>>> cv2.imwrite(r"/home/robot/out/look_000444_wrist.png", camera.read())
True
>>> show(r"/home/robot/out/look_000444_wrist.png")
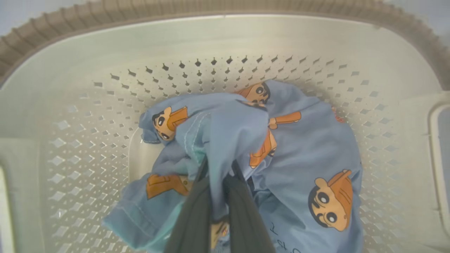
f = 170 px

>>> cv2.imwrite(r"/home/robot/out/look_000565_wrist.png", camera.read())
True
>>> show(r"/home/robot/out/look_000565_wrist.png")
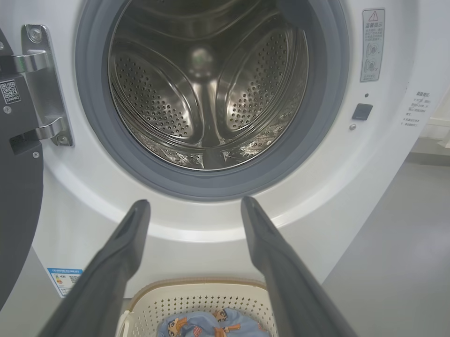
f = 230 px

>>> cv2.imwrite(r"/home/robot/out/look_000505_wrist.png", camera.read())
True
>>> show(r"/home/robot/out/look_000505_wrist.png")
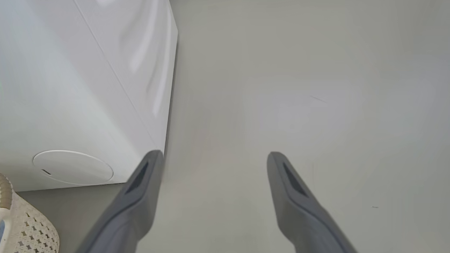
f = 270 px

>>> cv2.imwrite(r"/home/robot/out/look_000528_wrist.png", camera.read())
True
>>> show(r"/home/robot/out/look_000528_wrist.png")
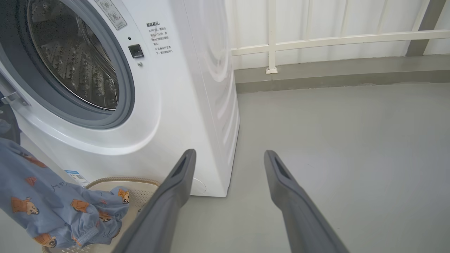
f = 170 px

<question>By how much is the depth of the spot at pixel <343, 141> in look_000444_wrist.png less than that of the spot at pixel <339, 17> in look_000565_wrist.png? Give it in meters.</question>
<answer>0.107</answer>
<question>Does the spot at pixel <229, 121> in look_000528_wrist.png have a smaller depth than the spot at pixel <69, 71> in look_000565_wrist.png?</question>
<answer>No.</answer>
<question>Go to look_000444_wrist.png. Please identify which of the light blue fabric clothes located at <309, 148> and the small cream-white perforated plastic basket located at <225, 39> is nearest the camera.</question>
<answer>small cream-white perforated plastic basket</answer>
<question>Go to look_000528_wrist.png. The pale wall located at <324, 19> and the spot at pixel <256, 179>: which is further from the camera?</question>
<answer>pale wall located at <324, 19></answer>
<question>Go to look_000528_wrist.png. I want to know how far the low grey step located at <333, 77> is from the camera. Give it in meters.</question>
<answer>0.970</answer>
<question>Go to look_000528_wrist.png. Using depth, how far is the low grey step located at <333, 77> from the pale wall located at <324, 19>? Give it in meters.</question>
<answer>0.337</answer>
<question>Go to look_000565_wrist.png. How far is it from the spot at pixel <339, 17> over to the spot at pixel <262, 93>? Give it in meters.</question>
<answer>0.386</answer>
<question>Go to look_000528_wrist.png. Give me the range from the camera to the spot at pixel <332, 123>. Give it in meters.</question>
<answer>0.757</answer>
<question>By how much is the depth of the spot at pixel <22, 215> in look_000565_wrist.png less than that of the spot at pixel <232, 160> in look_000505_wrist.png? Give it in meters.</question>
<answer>0.221</answer>
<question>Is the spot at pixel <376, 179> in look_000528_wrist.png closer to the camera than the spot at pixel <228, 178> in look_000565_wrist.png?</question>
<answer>No.</answer>
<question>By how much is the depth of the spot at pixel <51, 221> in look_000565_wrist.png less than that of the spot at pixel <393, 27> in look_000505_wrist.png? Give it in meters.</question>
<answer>0.289</answer>
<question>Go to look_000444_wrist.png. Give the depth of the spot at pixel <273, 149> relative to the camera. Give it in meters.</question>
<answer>0.153</answer>
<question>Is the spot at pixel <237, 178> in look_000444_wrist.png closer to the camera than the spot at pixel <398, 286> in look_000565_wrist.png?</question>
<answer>Yes.</answer>
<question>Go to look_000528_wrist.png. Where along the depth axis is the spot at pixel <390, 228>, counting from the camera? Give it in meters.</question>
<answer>0.415</answer>
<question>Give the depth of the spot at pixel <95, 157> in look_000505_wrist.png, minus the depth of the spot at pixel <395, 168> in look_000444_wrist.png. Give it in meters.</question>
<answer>0.201</answer>
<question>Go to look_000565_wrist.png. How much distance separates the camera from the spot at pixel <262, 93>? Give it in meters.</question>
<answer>0.643</answer>
